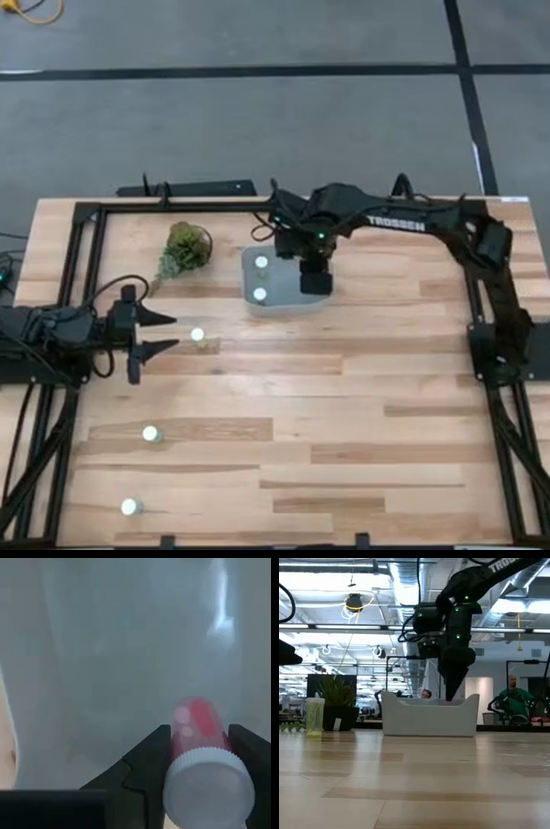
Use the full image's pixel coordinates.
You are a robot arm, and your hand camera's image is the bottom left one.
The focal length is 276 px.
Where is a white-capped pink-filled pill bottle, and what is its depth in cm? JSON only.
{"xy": [200, 766], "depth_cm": 7.0}
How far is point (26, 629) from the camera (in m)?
0.165
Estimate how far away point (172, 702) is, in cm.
17.7
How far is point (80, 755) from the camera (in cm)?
18.1
